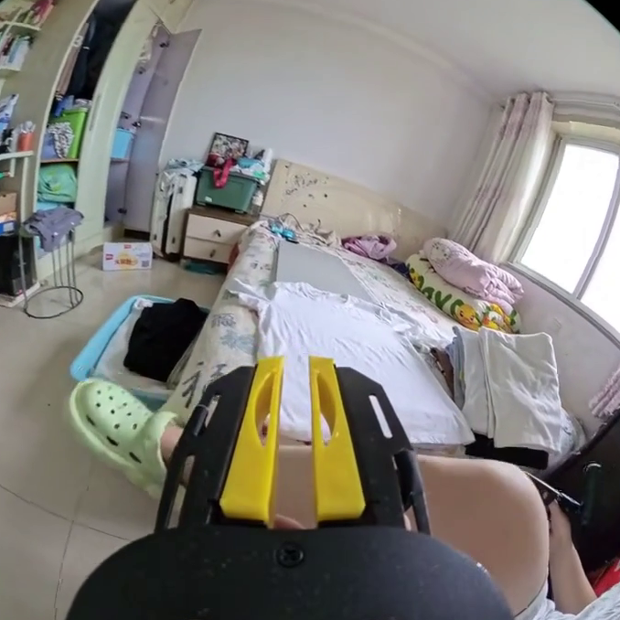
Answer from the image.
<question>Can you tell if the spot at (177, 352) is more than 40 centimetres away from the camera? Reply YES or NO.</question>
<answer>YES.</answer>
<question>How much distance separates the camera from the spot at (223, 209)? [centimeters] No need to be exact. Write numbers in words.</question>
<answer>Two hundred nine centimetres.</answer>
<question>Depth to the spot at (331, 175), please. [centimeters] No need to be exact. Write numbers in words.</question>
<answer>Two hundred thirty-five centimetres.</answer>
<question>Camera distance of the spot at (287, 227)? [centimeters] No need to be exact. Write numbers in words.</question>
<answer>Two hundred three centimetres.</answer>
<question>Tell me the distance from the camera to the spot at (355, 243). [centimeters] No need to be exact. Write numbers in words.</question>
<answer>Two hundred thirty-eight centimetres.</answer>
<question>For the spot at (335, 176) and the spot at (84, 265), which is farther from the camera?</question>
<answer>The spot at (335, 176).</answer>
